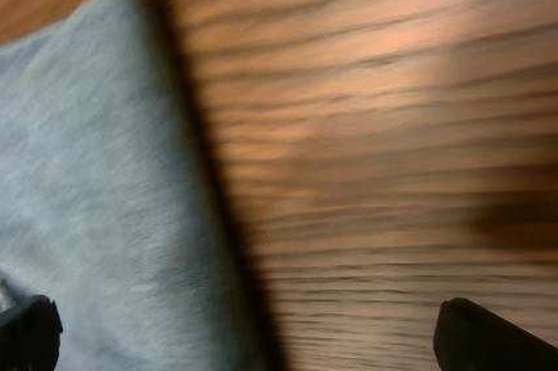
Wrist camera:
Compared with the fingertips, the denim sits off to the side by 9.4 cm to the left.
